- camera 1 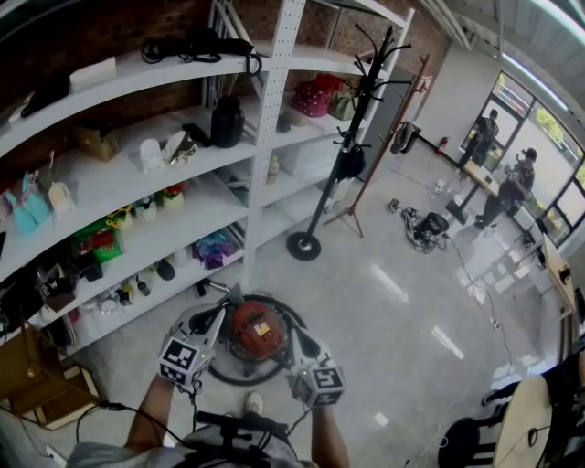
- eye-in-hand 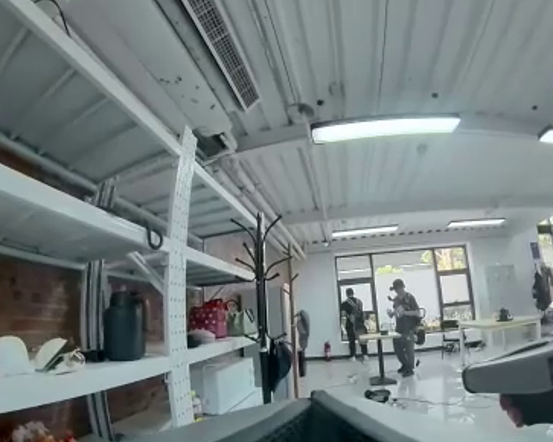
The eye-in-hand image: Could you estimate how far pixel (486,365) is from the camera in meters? 0.12 m
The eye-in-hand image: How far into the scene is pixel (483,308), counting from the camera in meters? 3.85 m
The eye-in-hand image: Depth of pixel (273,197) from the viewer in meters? 3.54 m
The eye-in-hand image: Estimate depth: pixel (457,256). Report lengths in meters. 4.63 m
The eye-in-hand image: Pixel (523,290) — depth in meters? 3.54 m
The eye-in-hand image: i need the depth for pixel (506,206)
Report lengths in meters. 3.11 m
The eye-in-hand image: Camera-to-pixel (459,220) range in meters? 3.65 m
